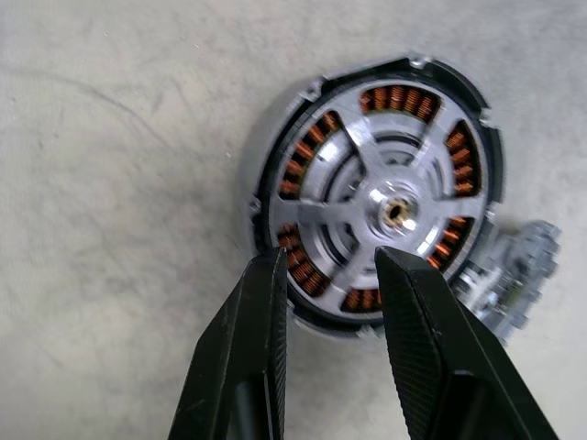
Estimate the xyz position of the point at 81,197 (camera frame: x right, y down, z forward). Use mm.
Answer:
(-63, -7, 110)

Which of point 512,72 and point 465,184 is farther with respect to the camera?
point 512,72

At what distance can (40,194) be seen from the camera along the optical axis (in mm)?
107

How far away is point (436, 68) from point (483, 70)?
0.165 feet

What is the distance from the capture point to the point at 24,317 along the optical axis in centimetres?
11.5

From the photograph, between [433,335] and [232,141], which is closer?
[433,335]

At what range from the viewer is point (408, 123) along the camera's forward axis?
115mm

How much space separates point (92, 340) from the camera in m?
0.124

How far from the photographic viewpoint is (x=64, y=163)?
107 mm

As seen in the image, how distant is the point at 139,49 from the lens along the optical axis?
103 millimetres

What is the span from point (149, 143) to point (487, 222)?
123 millimetres

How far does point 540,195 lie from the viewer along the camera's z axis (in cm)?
18.3

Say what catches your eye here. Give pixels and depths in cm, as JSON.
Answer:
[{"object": "spoked rotor", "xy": [390, 206], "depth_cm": 11.8}]

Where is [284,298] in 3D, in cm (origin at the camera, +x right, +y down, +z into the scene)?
(-0.1, 1.9, 8.8)

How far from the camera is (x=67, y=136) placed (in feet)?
0.344

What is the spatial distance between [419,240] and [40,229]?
0.123 metres

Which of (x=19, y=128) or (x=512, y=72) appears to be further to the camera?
(x=512, y=72)

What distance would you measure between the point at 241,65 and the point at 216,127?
0.068ft
